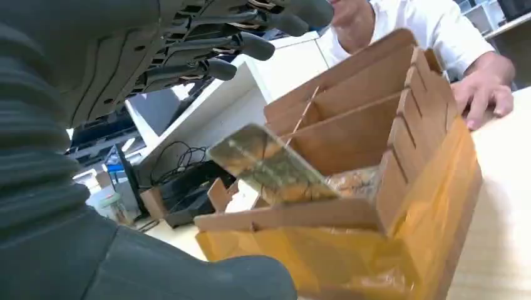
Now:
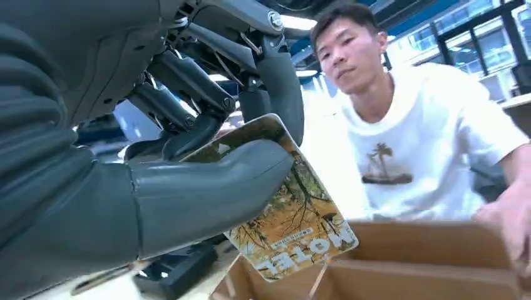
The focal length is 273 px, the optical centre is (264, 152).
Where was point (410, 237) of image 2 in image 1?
[361, 58]
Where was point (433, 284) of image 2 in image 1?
[373, 69]
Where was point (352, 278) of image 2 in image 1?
[328, 97]
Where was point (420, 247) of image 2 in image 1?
[368, 62]
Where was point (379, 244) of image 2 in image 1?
[343, 75]
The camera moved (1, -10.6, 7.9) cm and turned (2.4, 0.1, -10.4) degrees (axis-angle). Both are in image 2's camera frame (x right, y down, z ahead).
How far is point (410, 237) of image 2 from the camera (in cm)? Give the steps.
Same point in image 1: (361, 58)
Lens distortion: small
With the camera's turn undone = (361, 58) rotated by (-2.4, -0.1, 10.4) degrees = (373, 89)
Shift in y = 89 - 237 = -148 px
Pixels from centre = 89 - 152 = -63 px
Depth = (focal length * move down - pixels from centre * move ahead) / shift = (273 * (-10.6) - (-63) * 7.9) / (-148) = (-2893.8 - (-497.7)) / (-148) = -2396.1 / (-148) = 16.2 cm
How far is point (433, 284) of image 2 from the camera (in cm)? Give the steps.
Same point in image 1: (373, 69)
Lens distortion: small
With the camera's turn undone = (373, 69) rotated by (-2.4, -0.1, 10.4) degrees = (383, 102)
Shift in y = 102 - 284 = -182 px
Pixels from centre = 102 - 152 = -50 px
Depth = (focal length * move down - pixels from centre * move ahead) / shift = (273 * (-10.6) - (-50) * 7.9) / (-182) = (-2893.8 - (-395)) / (-182) = -2498.8 / (-182) = 13.7 cm
